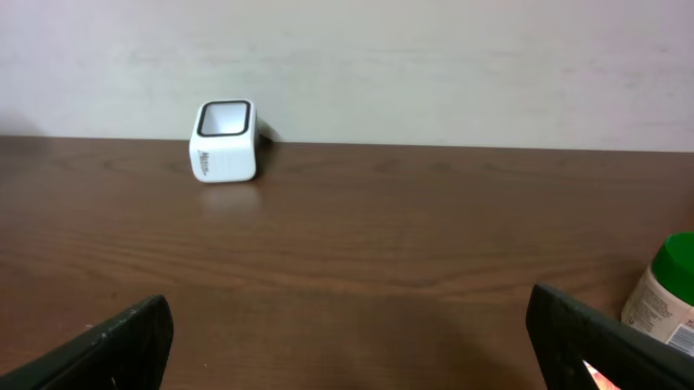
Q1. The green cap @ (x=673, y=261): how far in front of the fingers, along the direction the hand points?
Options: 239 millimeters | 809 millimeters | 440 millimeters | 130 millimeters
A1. 130 millimeters

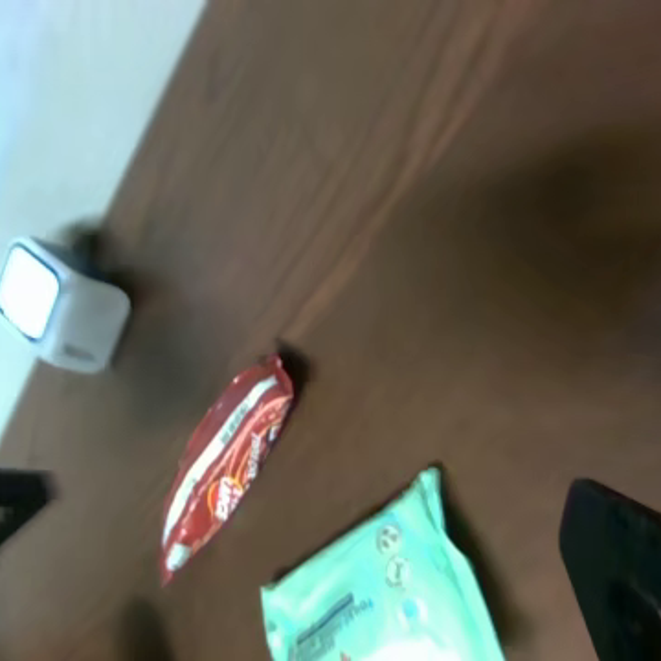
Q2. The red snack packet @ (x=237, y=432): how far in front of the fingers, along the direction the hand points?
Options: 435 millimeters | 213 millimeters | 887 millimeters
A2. 213 millimeters

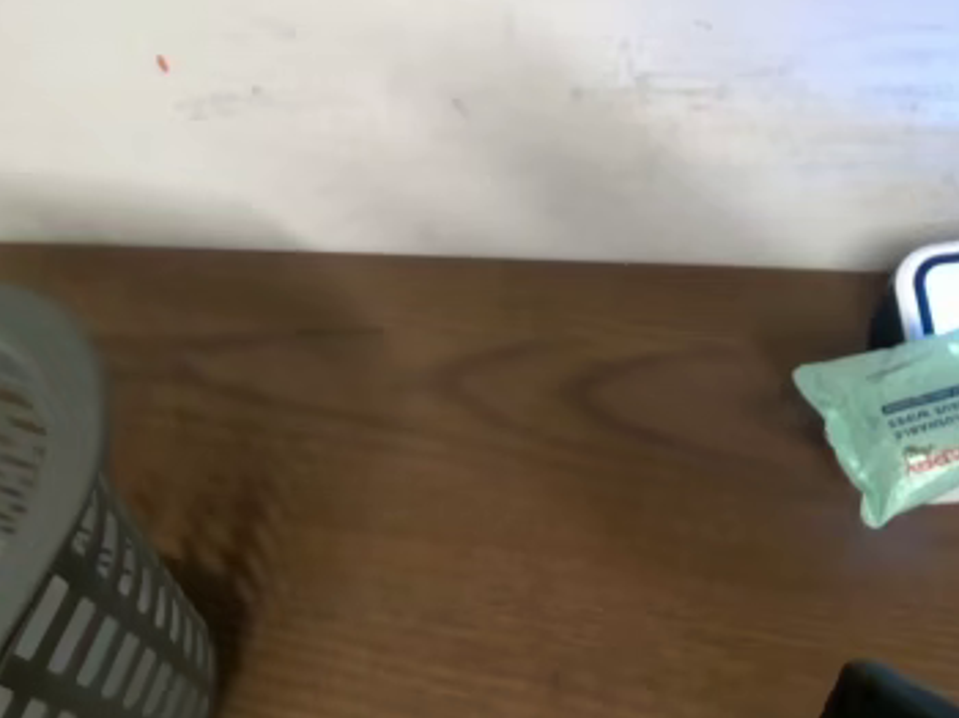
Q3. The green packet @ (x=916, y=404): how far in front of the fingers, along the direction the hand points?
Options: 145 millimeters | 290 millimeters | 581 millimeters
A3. 290 millimeters

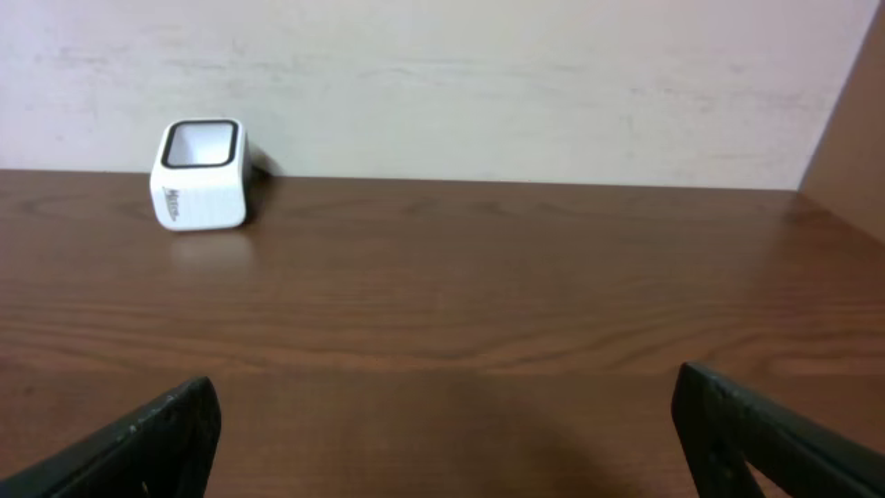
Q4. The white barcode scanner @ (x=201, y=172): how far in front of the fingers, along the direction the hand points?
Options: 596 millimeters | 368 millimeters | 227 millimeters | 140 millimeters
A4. 368 millimeters

